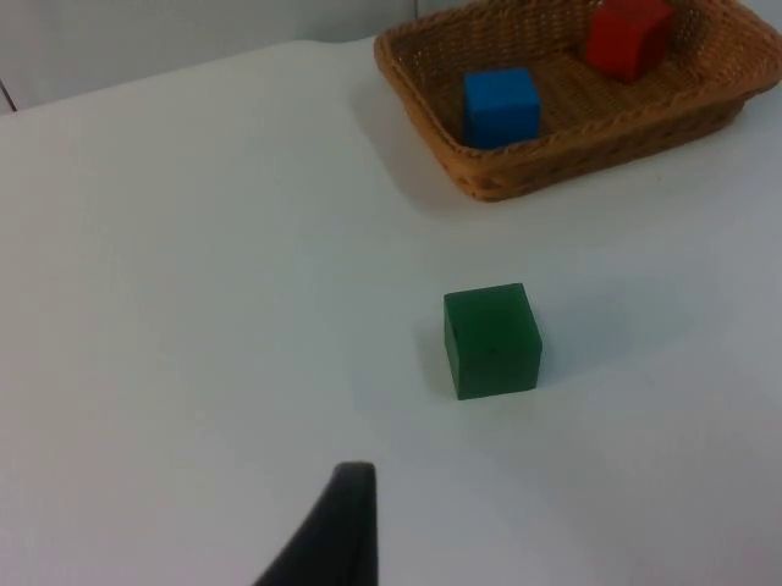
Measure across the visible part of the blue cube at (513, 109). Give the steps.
Actual size ≈ 5.5 cm
Edges: (466, 109), (540, 109)
Apparent size = 540 − 466 = 74 px
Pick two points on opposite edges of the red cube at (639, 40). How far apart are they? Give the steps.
Actual size ≈ 6.6 cm
Edges: (591, 30), (666, 46)
Apparent size = √((666 − 591)² + (46 − 30)²) = 77 px
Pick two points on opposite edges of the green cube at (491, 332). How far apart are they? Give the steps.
Actual size ≈ 6.5 cm
Edges: (485, 288), (501, 393)
Apparent size = √((501 − 485)² + (393 − 288)²) = 106 px
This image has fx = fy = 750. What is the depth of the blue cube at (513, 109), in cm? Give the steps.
Distance = focal length × actual size ÷ apparent size = 750 × 5.5 ÷ 74 = 55.7 cm
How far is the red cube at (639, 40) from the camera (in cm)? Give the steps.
Distance = focal length × actual size ÷ apparent size = 750 × 6.6 ÷ 77 = 64.3 cm
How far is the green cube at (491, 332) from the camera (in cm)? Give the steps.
Distance = focal length × actual size ÷ apparent size = 750 × 6.5 ÷ 106 = 46.0 cm
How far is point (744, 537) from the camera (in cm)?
39.9
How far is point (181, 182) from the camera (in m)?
0.61
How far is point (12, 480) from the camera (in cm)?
44.4
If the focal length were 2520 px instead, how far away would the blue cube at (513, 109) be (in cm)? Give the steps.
Distance = focal length × actual size ÷ apparent size = 2520 × 5.5 ÷ 74 = 187.3 cm
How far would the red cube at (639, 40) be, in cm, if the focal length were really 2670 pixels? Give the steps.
Distance = focal length × actual size ÷ apparent size = 2670 × 6.6 ÷ 77 = 228.9 cm
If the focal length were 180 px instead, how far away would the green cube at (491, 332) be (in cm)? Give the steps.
Distance = focal length × actual size ÷ apparent size = 180 × 6.5 ÷ 106 = 11.0 cm
